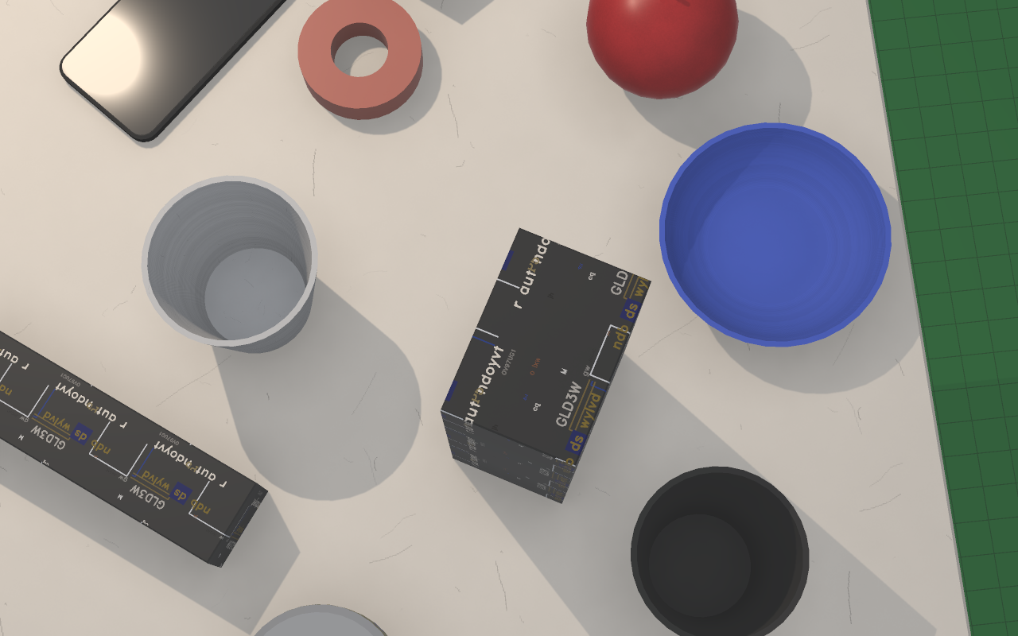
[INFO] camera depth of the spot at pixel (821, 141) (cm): 86.1
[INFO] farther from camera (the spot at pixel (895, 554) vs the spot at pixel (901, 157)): spot at pixel (901, 157)
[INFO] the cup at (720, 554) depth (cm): 83.8
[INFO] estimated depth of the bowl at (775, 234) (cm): 87.4
